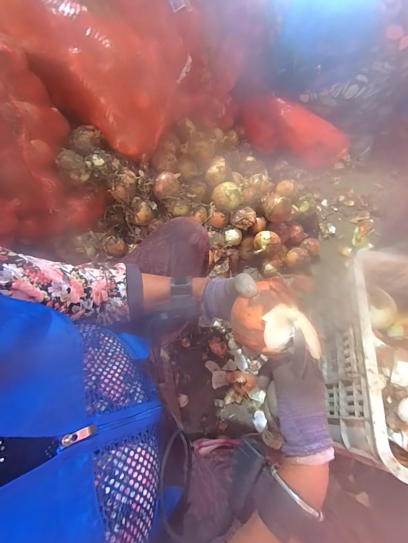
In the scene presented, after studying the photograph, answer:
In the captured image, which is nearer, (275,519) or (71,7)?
(275,519)

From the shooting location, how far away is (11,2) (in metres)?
0.557

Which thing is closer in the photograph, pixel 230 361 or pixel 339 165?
pixel 230 361

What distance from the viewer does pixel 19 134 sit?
551 mm

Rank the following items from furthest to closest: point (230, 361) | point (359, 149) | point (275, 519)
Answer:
point (359, 149) > point (230, 361) > point (275, 519)

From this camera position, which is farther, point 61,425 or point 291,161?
point 291,161

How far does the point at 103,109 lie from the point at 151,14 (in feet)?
0.838

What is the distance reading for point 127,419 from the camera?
26.7cm

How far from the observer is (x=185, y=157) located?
789 mm

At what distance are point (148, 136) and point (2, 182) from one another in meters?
0.404

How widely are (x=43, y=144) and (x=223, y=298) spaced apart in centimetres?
60.5

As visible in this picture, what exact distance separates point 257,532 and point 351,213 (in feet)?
3.679

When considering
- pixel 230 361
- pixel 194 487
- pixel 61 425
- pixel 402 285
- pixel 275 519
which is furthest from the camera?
pixel 230 361

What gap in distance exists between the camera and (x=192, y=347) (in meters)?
0.781

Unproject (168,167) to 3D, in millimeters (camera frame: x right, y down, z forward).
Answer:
(-112, -326, 745)

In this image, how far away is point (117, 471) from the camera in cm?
23.0

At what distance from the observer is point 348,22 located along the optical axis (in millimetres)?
924

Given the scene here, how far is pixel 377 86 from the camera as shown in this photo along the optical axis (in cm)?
106.3

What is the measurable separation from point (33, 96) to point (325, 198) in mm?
1108

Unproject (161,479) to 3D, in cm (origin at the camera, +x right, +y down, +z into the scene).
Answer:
(-5.0, 24.3, 27.7)

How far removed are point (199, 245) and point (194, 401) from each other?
1.624 feet

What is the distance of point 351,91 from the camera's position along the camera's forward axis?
105.5 cm

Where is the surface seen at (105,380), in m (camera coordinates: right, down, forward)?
(-0.113, 0.125, 0.271)
